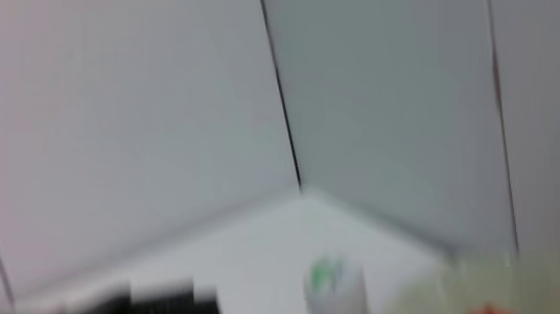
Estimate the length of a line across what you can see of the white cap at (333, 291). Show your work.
True size ≈ 3.2 cm
Endpoints: (305, 294), (364, 289)
Size in pixels = √((364 - 305)² + (294 - 289)²) = 59 px
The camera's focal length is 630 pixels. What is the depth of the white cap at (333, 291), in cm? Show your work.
Depth = focal length · true size / size in pixels = 630 · 3.2 / 59 = 34.2 cm
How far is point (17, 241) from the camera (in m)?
0.78
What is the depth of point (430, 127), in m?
0.67
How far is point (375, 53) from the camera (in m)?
0.71
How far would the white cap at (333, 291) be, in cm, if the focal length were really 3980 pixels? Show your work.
Depth = focal length · true size / size in pixels = 3980 · 3.2 / 59 = 215.9 cm
